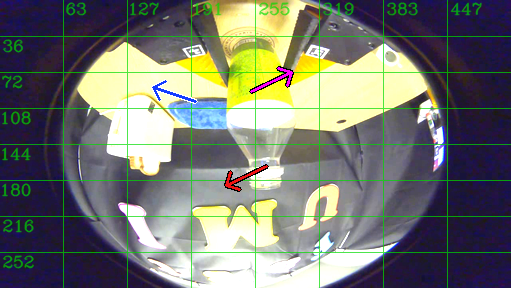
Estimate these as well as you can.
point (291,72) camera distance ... 10.1 centimetres
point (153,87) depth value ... 19.9 centimetres
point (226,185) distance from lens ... 45.0 centimetres
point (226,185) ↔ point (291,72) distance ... 46.0 centimetres
